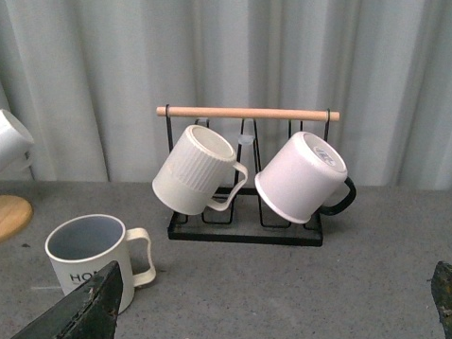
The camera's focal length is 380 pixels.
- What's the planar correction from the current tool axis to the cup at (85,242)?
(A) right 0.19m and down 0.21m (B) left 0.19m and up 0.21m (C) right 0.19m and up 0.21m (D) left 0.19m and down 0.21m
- (D)
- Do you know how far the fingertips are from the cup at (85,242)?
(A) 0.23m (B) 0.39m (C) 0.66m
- (B)
